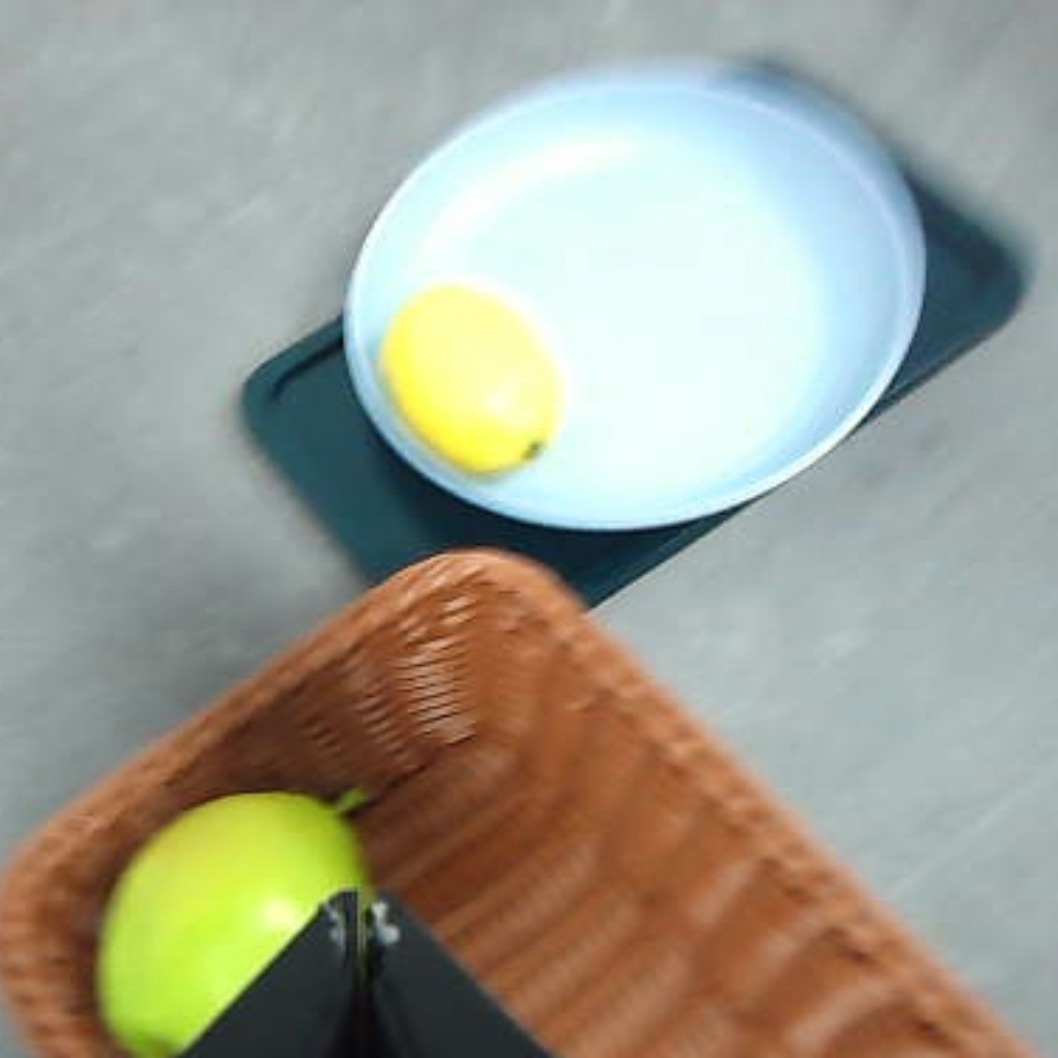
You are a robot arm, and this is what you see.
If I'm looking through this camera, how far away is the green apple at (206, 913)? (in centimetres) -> It's 33.3 centimetres away.
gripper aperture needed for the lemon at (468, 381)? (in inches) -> Roughly 2.8 inches.
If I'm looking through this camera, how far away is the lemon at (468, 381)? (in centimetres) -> About 44.1 centimetres.
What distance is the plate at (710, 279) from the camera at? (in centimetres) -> The plate at (710, 279) sits about 50.9 centimetres away.
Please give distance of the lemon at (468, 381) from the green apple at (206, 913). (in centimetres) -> That's roughly 21.1 centimetres.
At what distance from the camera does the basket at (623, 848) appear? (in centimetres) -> Roughly 39.5 centimetres from the viewpoint.
